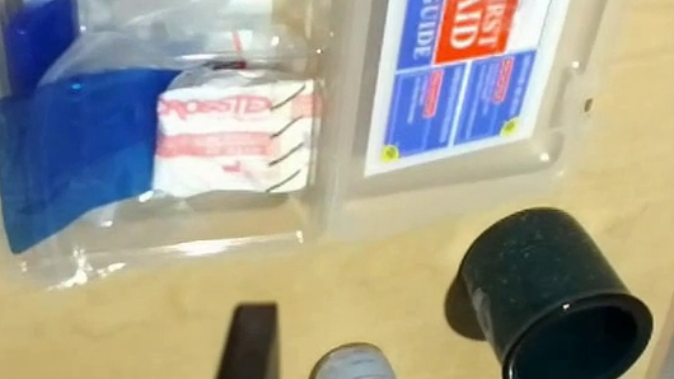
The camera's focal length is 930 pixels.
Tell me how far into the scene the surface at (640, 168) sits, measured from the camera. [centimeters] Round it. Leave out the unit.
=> 66
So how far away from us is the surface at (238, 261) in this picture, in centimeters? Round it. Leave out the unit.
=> 60
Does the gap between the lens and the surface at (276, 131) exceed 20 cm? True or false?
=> True
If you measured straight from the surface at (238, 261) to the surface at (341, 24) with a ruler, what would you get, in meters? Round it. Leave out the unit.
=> 0.19
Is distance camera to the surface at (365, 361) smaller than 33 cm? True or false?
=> False
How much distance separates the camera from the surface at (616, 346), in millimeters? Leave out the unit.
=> 628
